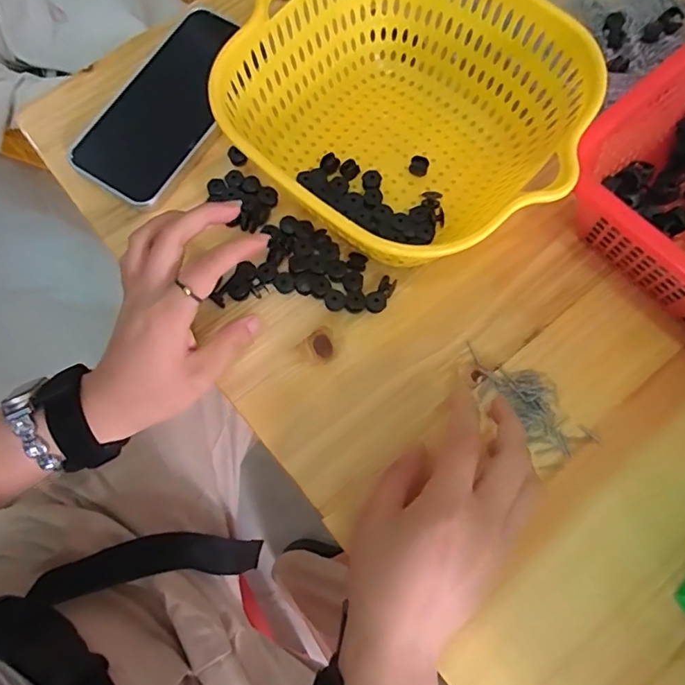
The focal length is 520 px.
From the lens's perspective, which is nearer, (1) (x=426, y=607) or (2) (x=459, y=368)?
(1) (x=426, y=607)

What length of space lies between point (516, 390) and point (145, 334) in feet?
0.750

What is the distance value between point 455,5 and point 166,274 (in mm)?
274

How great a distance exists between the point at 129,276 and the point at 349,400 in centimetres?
15.6

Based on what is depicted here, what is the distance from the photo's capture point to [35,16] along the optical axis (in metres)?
1.103

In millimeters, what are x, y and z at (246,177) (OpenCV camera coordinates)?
(-71, -121, 384)

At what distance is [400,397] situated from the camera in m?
0.337

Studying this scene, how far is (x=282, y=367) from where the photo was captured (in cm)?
34.4

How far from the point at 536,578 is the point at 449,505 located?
89 millimetres

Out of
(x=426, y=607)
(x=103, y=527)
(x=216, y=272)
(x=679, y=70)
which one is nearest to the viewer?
(x=426, y=607)

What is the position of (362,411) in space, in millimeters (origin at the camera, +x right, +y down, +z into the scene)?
(12, 45, 334)

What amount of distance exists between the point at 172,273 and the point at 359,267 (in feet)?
0.412

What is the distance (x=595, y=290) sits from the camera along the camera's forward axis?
366mm

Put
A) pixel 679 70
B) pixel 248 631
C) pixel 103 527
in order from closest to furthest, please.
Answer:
pixel 679 70
pixel 103 527
pixel 248 631

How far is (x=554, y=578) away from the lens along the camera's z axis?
0.301 m

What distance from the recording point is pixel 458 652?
28.7cm

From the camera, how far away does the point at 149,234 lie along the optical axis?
315 mm

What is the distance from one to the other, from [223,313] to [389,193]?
0.486ft

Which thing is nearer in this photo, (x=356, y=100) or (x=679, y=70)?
(x=679, y=70)

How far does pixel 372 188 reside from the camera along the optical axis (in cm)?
37.5

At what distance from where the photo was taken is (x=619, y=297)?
14.27 inches

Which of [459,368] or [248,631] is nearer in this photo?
[459,368]

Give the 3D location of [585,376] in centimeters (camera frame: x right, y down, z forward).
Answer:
(15.7, 2.2, 34.3)
